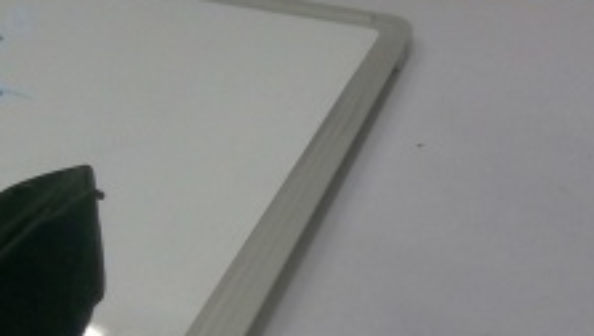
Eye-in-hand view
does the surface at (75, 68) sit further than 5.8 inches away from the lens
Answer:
Yep
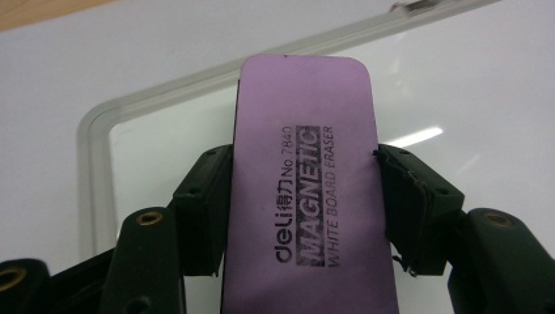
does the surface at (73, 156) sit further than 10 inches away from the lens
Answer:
Nope
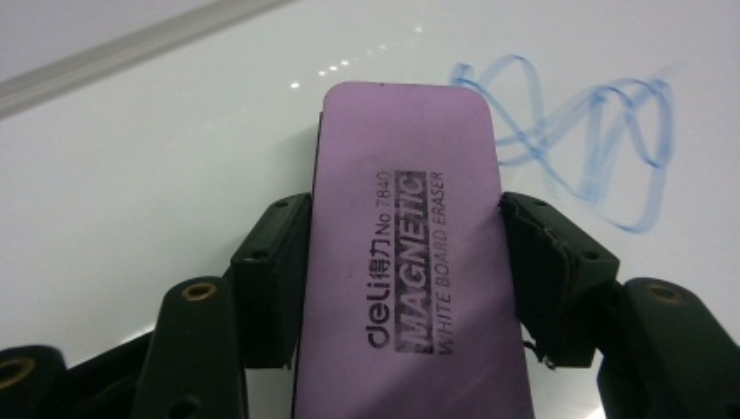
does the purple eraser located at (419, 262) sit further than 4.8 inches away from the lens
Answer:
Nope
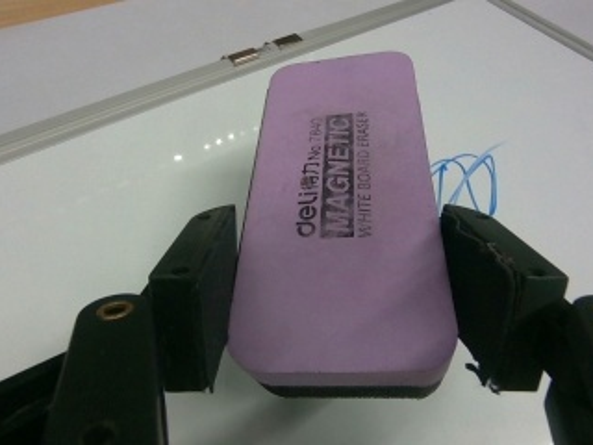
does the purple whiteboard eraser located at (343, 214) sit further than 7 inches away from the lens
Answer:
Nope
